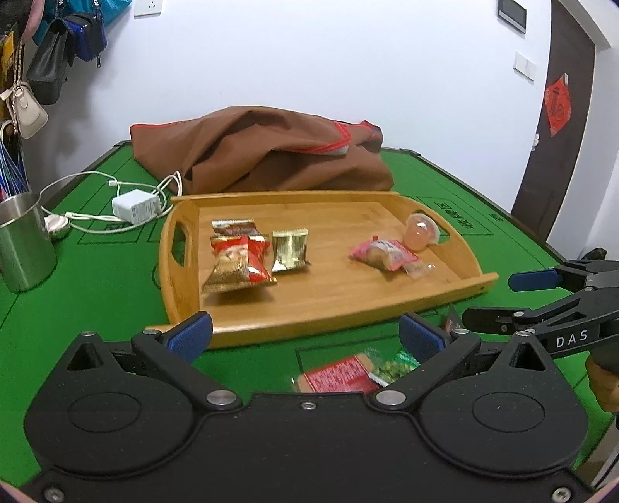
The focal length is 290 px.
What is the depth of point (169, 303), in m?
0.213
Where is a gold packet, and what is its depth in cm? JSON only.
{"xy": [290, 250], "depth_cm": 31.4}
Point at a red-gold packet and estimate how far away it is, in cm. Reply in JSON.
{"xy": [240, 267], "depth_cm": 24.4}
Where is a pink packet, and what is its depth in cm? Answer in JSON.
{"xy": [383, 254], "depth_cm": 31.2}
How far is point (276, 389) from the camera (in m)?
0.196
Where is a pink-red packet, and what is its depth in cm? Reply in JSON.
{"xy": [341, 375], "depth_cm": 20.4}
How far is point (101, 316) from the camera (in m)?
0.220
